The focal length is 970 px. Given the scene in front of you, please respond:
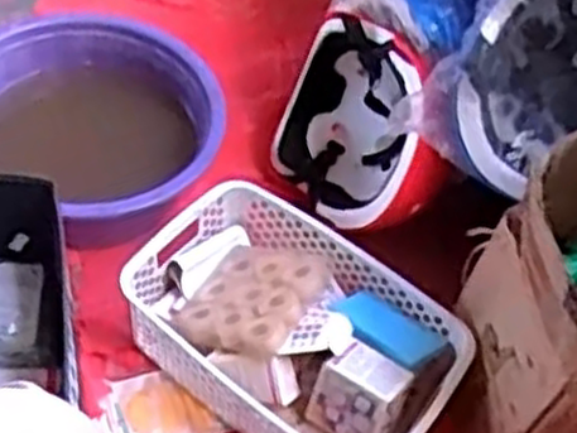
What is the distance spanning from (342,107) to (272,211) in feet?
0.589

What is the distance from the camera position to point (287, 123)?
1.096 m

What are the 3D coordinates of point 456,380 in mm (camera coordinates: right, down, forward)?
(146, 144, 865)

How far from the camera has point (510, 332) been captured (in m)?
0.837

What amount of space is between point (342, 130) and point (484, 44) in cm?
25.7

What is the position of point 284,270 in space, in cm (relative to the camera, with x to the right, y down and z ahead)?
(-0.5, 5.1, 91.9)

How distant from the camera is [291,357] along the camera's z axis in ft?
2.804

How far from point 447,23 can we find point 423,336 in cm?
30.5

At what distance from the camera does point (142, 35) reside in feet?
3.597

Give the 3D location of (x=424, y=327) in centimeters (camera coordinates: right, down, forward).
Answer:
(12.4, 10.2, 90.4)

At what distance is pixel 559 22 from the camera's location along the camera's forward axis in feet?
3.062

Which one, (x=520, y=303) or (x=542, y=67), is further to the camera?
(x=542, y=67)

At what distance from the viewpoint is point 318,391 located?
2.788 feet

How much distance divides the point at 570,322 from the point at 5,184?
1.548 feet

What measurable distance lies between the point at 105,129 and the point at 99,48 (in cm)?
9.6

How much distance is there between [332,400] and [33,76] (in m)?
0.521

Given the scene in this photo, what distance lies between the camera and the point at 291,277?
910 mm

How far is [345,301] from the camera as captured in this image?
928mm

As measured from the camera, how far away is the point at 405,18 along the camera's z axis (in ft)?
3.136
